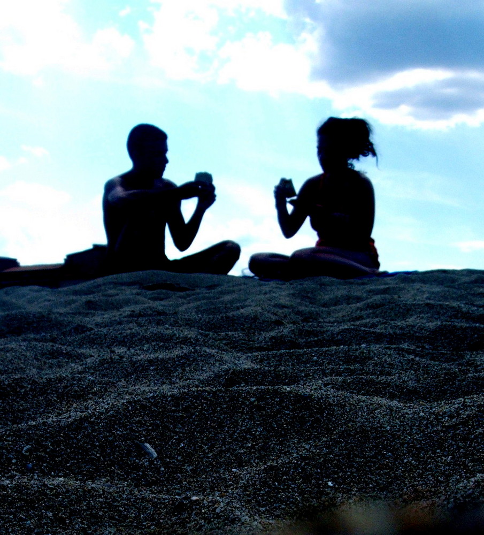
What's the camera depth reading for point (450, 393), in meters? Answer: 2.71 meters.
Find the distance between the silhouette of seated woman at pixel (329, 210) and the camera. In meters, please. Answer: 5.01 meters.
Which of point (122, 371) and point (329, 454) is at the front, depth-wise? Answer: Point (329, 454).
Range to point (166, 413), in meters? Answer: 2.62 meters.
